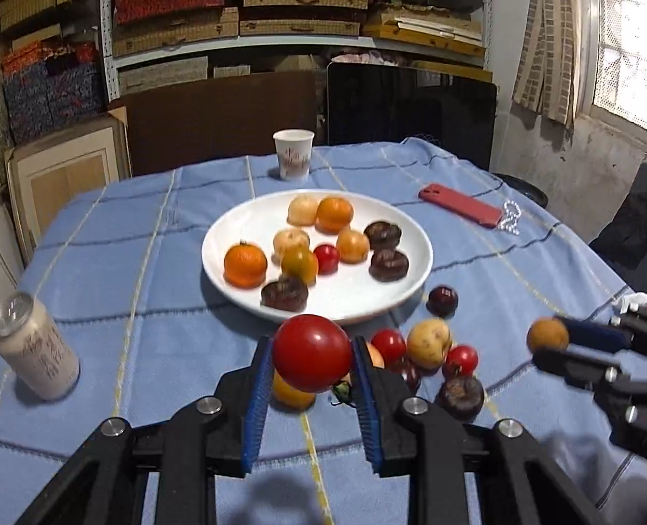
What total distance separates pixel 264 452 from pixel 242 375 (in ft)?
0.47

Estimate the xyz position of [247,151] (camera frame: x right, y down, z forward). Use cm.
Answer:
(-32.2, -47.5, 127.4)

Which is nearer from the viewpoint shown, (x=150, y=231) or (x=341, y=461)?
(x=341, y=461)

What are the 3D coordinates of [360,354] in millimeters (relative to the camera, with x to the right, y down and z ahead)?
(13, 33, 110)

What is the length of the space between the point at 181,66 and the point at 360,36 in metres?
0.80

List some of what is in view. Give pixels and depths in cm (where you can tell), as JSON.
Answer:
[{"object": "glossy red tomato", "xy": [311, 352], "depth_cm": 10.8}, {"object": "can", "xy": [37, 347]}]

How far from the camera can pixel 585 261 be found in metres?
0.37

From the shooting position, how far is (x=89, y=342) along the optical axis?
25.4 centimetres

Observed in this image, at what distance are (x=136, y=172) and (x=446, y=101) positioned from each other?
1.47m

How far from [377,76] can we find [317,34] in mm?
324

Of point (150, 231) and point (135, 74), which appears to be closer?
point (150, 231)

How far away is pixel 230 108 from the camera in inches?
45.94

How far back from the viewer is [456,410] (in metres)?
0.20

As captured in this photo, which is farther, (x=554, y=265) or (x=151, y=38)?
(x=151, y=38)

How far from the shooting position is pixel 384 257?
33.4 cm

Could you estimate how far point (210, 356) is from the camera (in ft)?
0.85

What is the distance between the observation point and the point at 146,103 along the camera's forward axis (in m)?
1.04

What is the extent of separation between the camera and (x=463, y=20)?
1238 millimetres
